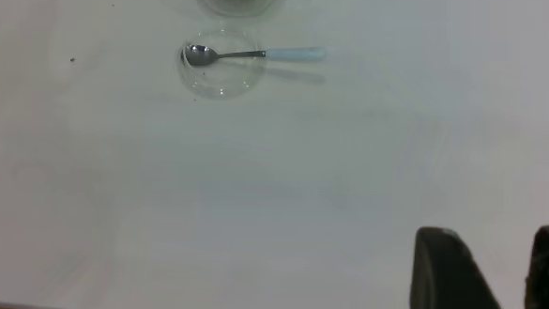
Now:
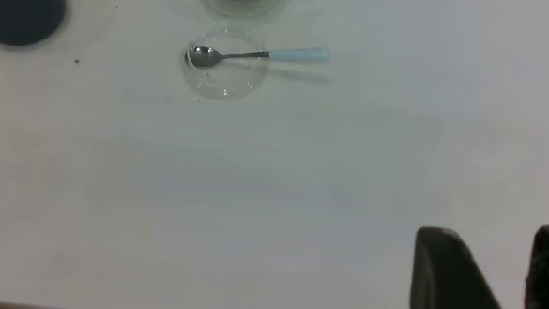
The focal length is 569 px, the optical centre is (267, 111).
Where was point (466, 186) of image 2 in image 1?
[462, 186]
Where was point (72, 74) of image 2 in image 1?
[68, 73]
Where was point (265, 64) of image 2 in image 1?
[261, 63]
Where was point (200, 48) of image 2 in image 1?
[196, 47]
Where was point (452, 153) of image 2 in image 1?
[448, 153]
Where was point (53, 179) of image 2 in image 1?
[49, 179]
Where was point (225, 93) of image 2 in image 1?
[222, 92]
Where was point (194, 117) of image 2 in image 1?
[190, 117]
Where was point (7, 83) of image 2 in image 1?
[3, 81]
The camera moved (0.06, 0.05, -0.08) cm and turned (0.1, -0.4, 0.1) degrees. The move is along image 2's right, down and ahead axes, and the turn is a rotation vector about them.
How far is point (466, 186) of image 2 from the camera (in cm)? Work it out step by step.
Match in image 1: (462, 186)
Lens distortion: small
Corrected for the turn = (462, 186) rotated by (-0.1, 0.4, -0.1) degrees = (467, 187)
Disparity in x = 467 - 466 = 1 px, too small to triangulate
Estimated depth ~ 50.6 cm
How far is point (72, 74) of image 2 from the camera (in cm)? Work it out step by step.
Match in image 1: (68, 73)
Lens distortion: small
Corrected for the turn = (68, 73) rotated by (-0.1, 0.4, -0.1) degrees = (72, 74)
Disparity in x = 72 - 72 = 0 px, too small to triangulate
Estimated depth ~ 56.4 cm
